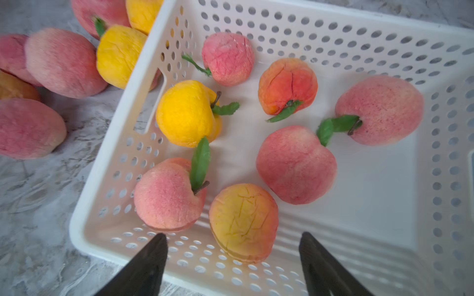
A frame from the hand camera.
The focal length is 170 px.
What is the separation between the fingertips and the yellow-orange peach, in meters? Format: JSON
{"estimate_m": 0.047}
